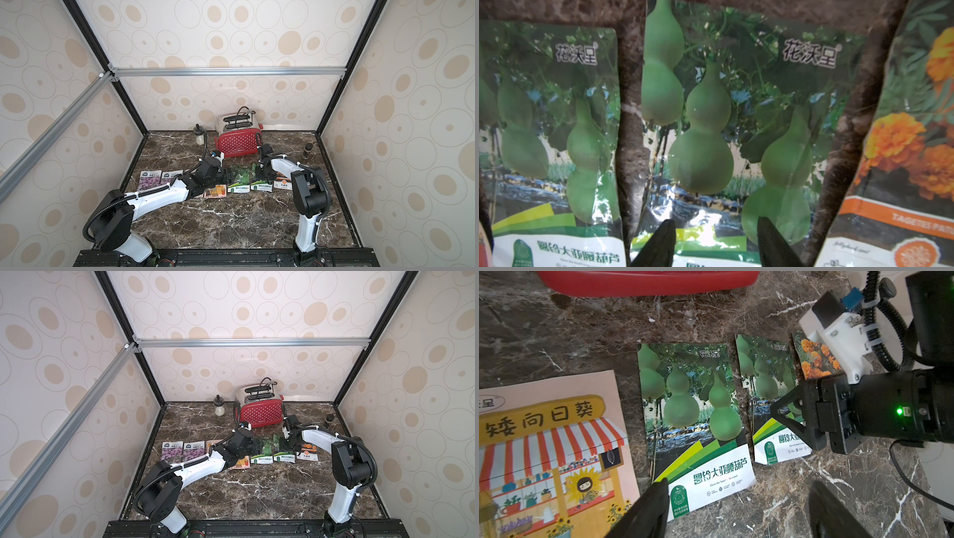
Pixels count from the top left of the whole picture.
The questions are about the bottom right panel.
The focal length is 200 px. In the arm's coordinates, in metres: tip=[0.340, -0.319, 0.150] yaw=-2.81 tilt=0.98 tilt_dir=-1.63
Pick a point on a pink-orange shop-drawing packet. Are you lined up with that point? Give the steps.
Pink-orange shop-drawing packet: pixel (537, 449)
Going straight down, the gripper lands at: (669, 482)
Error right in the picture ~ -0.109 m
Error up in the picture ~ 0.025 m
Picture right, in the arm's axes = (cos(yaw), sin(yaw)) = (cos(-2.81), sin(-2.81)) = (-0.946, -0.326)
Picture up, in the arm's axes = (-sin(yaw), cos(yaw)) = (0.326, -0.946)
Move = error right * picture right + error up * picture up = -0.109 * (-0.946, -0.326) + 0.025 * (0.326, -0.946) = (0.111, 0.012) m
Target = tip + move = (0.340, -0.319) + (0.111, 0.012) = (0.451, -0.307) m
Distance to move = sqrt(0.111**2 + 0.012**2) = 0.112 m
Lined up (within 0.02 m)? 0.112 >= 0.02, so no
